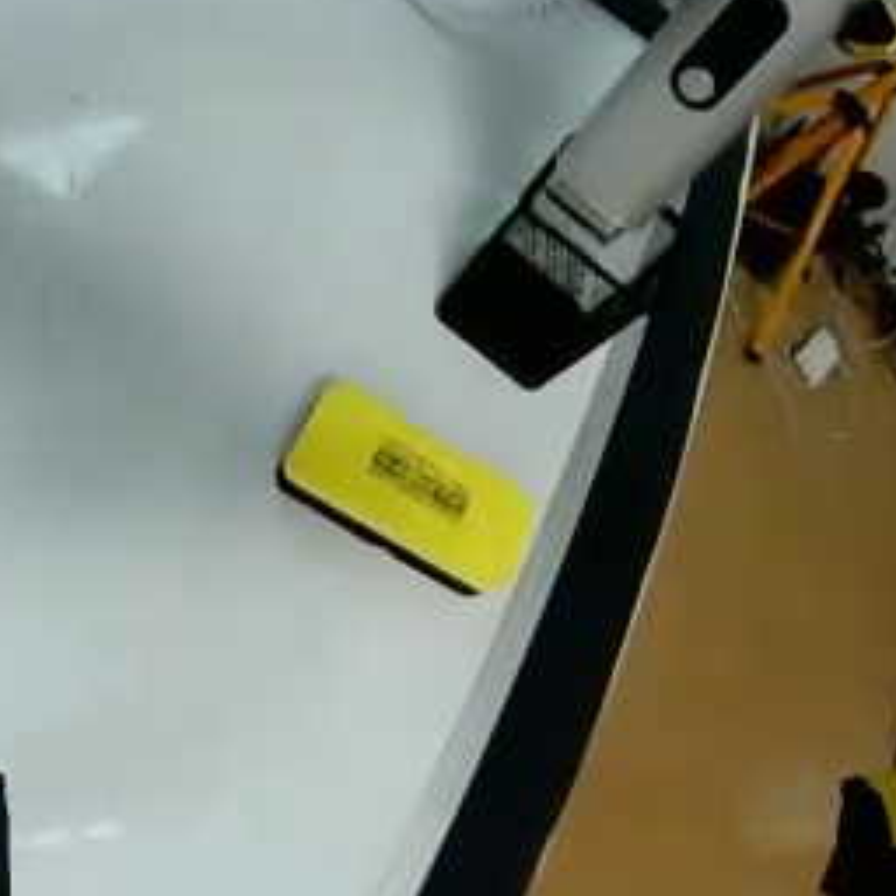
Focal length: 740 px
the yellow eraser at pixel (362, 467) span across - 5.3 cm
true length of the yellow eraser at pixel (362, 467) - 10.9 cm
